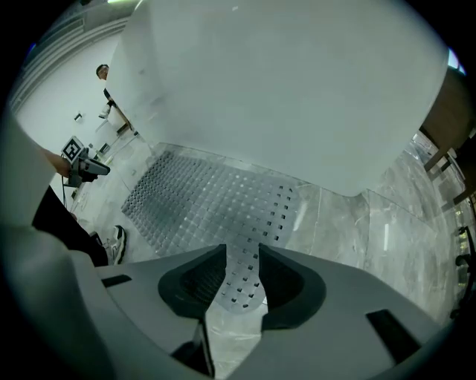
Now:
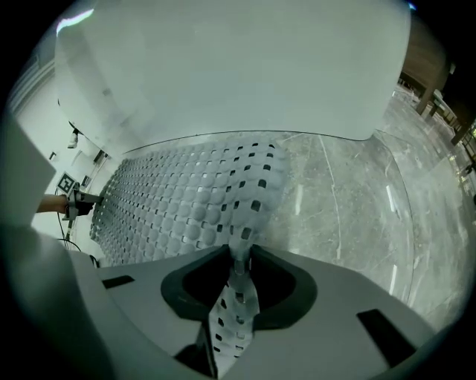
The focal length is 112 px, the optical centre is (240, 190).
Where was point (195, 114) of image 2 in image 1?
[247, 151]
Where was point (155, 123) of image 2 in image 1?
[211, 141]
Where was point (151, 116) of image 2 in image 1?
[210, 135]
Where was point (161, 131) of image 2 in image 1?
[212, 147]
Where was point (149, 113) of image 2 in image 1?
[209, 133]
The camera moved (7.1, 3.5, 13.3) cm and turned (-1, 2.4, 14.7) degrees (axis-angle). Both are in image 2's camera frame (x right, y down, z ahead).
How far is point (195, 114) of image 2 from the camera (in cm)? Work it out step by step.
In image 1: (247, 151)
Lens distortion: too large to triangulate
Estimated depth: about 20.1 cm
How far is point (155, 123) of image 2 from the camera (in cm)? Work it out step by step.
In image 1: (211, 141)
Lens distortion: too large to triangulate
Estimated depth: about 24.0 cm
